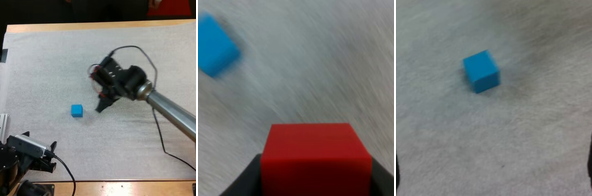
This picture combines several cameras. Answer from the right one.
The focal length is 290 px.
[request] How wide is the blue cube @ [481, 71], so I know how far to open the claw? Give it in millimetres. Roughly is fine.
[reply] Approximately 38 millimetres
